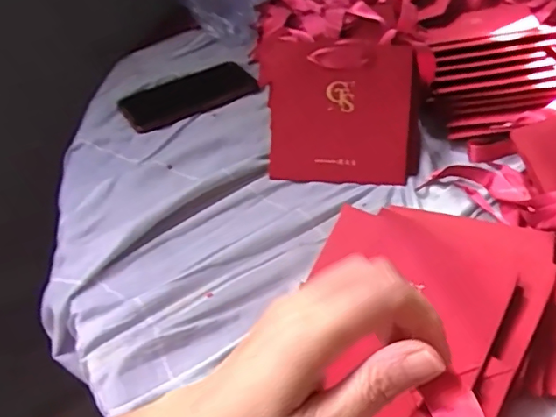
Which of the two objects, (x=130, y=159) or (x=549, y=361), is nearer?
(x=549, y=361)

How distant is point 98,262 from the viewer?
0.49 meters

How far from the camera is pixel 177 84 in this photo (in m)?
0.69

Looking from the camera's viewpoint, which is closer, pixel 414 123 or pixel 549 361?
pixel 549 361

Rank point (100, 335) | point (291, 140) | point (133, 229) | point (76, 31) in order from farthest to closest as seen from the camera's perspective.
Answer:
1. point (76, 31)
2. point (291, 140)
3. point (133, 229)
4. point (100, 335)

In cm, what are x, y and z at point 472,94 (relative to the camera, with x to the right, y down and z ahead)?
(21.1, -12.4, 57.8)

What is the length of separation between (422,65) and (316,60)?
109 millimetres

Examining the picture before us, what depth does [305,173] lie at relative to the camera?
21.98 inches

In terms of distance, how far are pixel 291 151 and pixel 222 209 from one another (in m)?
0.10

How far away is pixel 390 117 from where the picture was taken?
1.768 feet

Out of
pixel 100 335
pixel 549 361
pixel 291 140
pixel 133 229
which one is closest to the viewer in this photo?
pixel 549 361

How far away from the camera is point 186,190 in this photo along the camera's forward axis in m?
0.54

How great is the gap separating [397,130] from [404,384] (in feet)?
1.23

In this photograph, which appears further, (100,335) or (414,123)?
(414,123)

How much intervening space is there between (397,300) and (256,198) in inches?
13.83

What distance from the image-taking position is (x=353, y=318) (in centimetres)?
20.4

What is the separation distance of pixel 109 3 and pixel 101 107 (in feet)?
0.95

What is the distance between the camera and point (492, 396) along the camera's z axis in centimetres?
34.6

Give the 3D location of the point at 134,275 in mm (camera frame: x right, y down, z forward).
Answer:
(-125, 59, 482)

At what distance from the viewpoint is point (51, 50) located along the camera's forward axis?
3.233ft

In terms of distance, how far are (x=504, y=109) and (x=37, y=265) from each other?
0.68 metres

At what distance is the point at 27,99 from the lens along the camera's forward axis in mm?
881

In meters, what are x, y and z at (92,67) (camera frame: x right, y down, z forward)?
(-0.344, -0.261, 1.030)
